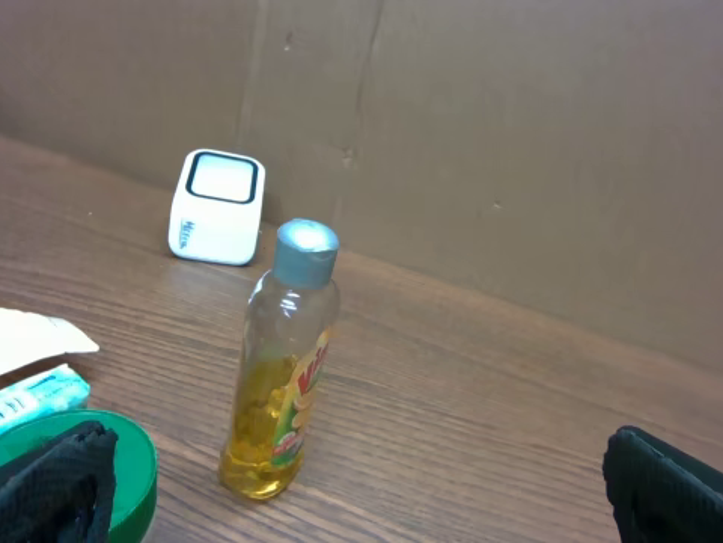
If pixel rows were numbered from the bottom of the photo upward, which of the green-lidded jar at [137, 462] or the white barcode scanner would sit on a higher-numbered row?
A: the white barcode scanner
B: the green-lidded jar

A

If the photo is rotated 180 degrees, on which side of the bottle at [294, 300] does the green-lidded jar appear, right or left?
A: left
B: right

B

A mislabeled point sits on the green-lidded jar although it was supposed to mark the bottle at [294, 300]. Is the mistake an offset to the right or left?
A: left
B: right

A

Would rotating the camera to the left push the white barcode scanner further from the centre of view?
A: no
B: yes

A

Suppose the planner flips the frame vertically. Which side, right or left, holds the white barcode scanner?
A: left
B: right

A

